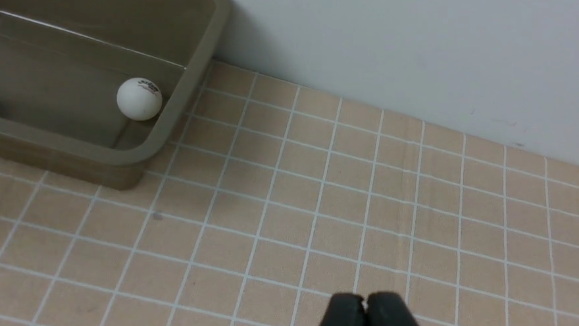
Please tell me the depth of the surface at (528, 145) as seen from the camera. Use inches. roughly 25.6 inches
How far back from the lens is the surface at (140, 42) in inches? roughly 25.3 inches
What's the range from the camera to the surface at (314, 205) in inches? roughly 22.3 inches
Does the surface at (437, 128) sit beyond the 10 inches mark from the camera? Write 1 for yes and 0 for no. 1
how far apart the surface at (437, 128) and the surface at (314, 205)
Use inches. roughly 7.1 inches
Compute the depth of the surface at (365, 211) in camera coordinates. Use inches. roughly 22.6 inches
How far does the surface at (528, 145) sit from the surface at (365, 211) in inches? roughly 8.6 inches
